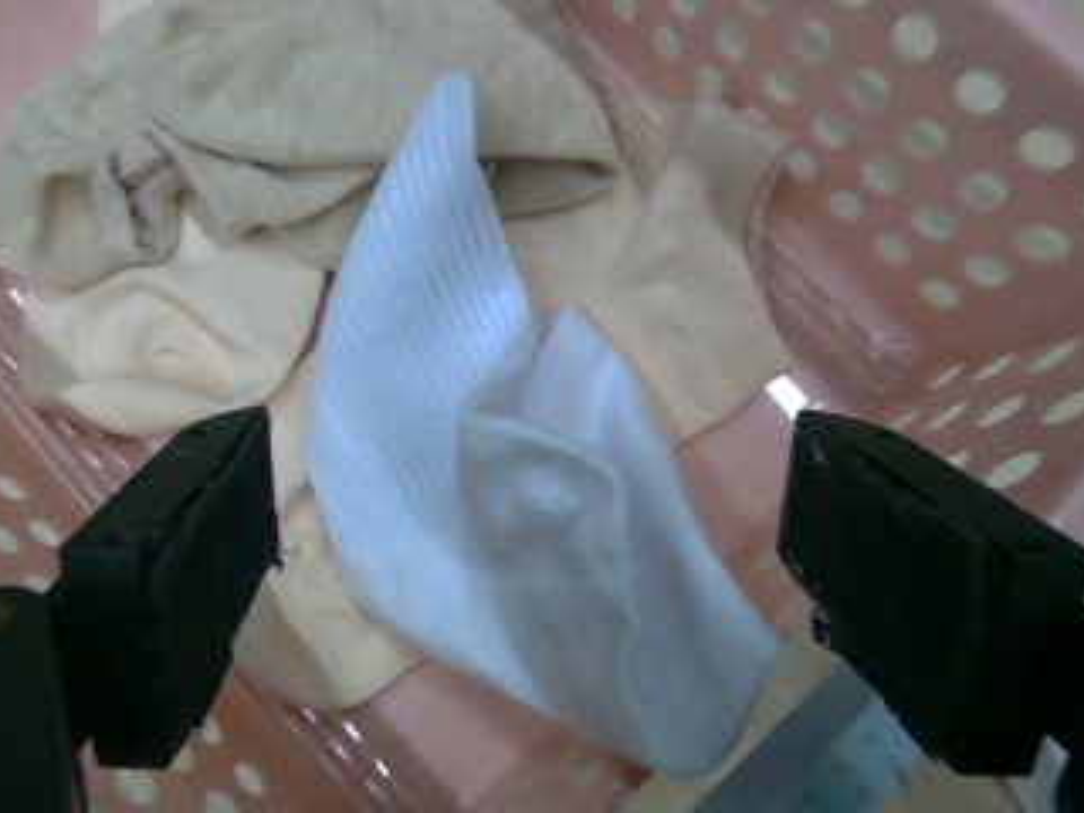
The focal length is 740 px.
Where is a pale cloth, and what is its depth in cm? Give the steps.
Location: (519, 547)
Opposite edges: (355, 236), (647, 763)
Size in the image = sqrt((647 - 355)**2 + (763 - 236)**2) = 602 px
Actual size ~ 12.1 cm
Distance from the camera = focal length * actual size / size in the image = 740 * 12.1 / 602 = 14.9 cm
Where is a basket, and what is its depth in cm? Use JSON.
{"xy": [973, 208], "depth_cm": 14.7}
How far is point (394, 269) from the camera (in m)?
0.162
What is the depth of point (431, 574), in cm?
16.2
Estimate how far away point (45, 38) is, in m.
0.214
